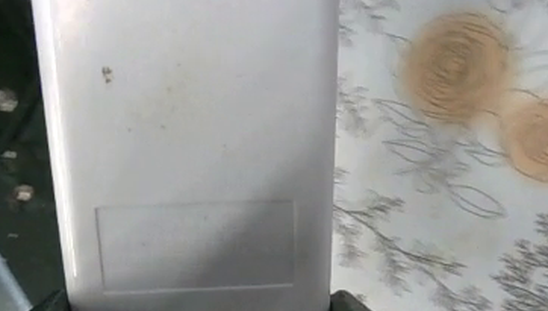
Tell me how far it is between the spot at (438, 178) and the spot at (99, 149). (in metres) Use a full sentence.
The straight-line distance between the spot at (438, 178) and the spot at (99, 149) is 0.161 metres.
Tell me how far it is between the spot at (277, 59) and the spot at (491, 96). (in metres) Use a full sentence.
The straight-line distance between the spot at (277, 59) and the spot at (491, 96) is 0.147 metres.
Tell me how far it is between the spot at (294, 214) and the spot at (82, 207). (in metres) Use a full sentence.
The straight-line distance between the spot at (294, 214) and the spot at (82, 207) is 0.039 metres.
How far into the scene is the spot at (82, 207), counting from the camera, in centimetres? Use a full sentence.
The spot at (82, 207) appears at a camera distance of 11.8 centimetres.
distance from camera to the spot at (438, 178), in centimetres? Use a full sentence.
The estimated depth of the spot at (438, 178) from the camera is 24.9 centimetres.
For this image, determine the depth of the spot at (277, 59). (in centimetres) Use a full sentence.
The depth of the spot at (277, 59) is 11.6 centimetres.
